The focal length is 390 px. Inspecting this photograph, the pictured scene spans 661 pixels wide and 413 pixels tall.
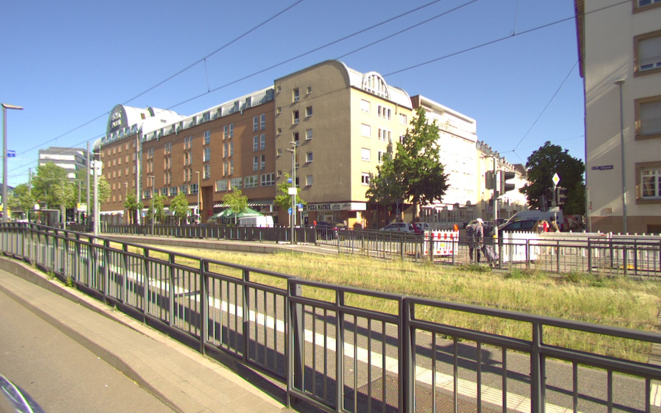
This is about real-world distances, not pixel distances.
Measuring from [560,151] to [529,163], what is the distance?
13.5ft

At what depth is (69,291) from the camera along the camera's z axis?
6.77 m

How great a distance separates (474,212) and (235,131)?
1703 inches

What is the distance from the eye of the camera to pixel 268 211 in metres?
52.8

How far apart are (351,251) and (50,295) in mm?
11401

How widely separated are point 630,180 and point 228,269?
20091 mm

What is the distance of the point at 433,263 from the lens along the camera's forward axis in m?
12.2

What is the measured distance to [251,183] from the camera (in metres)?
58.9

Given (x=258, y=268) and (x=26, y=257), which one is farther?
(x=258, y=268)

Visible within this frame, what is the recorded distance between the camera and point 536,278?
9.79 m

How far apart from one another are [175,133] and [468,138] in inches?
2075

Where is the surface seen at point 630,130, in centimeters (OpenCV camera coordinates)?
(1521, -373, 1964)

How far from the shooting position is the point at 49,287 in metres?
7.44

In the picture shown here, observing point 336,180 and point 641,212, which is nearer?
point 641,212

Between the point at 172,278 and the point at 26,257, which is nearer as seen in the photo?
the point at 172,278

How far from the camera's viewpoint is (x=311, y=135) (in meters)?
47.4

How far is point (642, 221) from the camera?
63.1 ft

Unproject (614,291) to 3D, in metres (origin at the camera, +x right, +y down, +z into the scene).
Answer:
(5.61, 1.64, 7.64)

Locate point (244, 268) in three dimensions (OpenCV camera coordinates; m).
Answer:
(-2.76, 1.92, 12.58)

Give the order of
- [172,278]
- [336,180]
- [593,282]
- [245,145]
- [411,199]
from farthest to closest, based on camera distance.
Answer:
[245,145] → [411,199] → [336,180] → [593,282] → [172,278]

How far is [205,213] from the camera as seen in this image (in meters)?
66.7

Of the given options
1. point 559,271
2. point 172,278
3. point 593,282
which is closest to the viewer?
point 172,278

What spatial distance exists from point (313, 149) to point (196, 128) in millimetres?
29694
